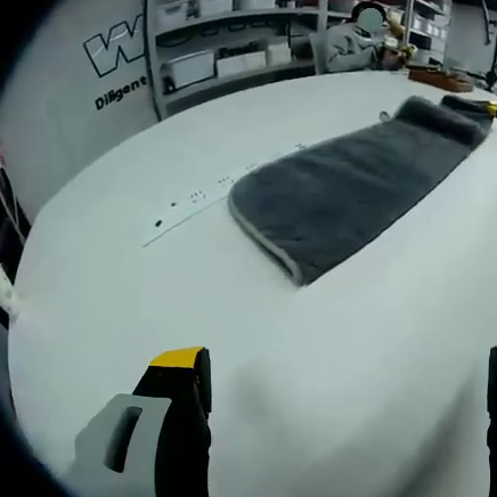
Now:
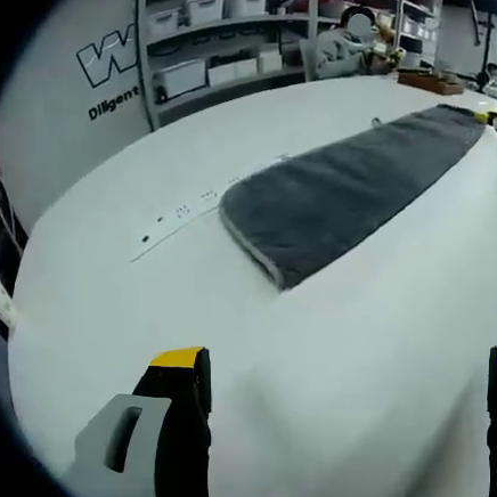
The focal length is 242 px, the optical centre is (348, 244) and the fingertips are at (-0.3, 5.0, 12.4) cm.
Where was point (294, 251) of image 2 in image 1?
[306, 245]
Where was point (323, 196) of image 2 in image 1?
[334, 189]
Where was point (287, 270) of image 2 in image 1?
[307, 265]
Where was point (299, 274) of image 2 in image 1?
[318, 268]
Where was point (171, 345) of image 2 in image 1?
[172, 345]
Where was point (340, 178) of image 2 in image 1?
[353, 171]
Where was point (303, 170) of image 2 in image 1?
[315, 162]
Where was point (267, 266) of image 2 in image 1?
[284, 260]
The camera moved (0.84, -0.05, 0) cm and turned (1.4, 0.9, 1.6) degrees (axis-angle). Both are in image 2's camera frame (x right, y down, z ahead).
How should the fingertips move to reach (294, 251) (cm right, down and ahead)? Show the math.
In image 1: (306, 245)
Lens distortion: small
With the camera's turn undone = (306, 245) rotated by (-1.4, -0.9, -1.6) degrees = (302, 252)
Shift in x = 302 − 294 = 8 px, too small to triangulate
Depth by eye ≈ 20.3 cm
Right of the camera = (x − centre x) × depth ÷ focal length = (294 − 348) × 20.3 ÷ 242 = -4.5 cm
Down from the camera = (y − centre y) × depth ÷ focal length = (251 − 244) × 20.3 ÷ 242 = 0.6 cm
From the fingertips = (right, down, depth) − fingertips = (-4.5, 0.6, 20.3) − (-0.3, 5.0, 12.4) = (-4.2, -4.4, 7.9) cm
Between the fingers? no
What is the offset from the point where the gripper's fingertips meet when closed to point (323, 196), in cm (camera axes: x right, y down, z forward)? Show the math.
In image 1: (334, 189)
Lens distortion: small
With the camera's turn undone = (334, 189) rotated by (-1.4, -0.9, -1.6) degrees = (329, 196)
Shift in x = 329 − 323 = 6 px, too small to triangulate
Depth by eye ≈ 25.9 cm
Right of the camera = (x − centre x) × depth ÷ focal length = (323 − 348) × 25.9 ÷ 242 = -2.7 cm
Down from the camera = (y − centre y) × depth ÷ focal length = (196 − 244) × 25.9 ÷ 242 = -5.1 cm
From the fingertips = (right, down, depth) − fingertips = (-2.7, -5.1, 25.9) − (-0.3, 5.0, 12.4) = (-2.4, -10.1, 13.5) cm
Between the fingers? no
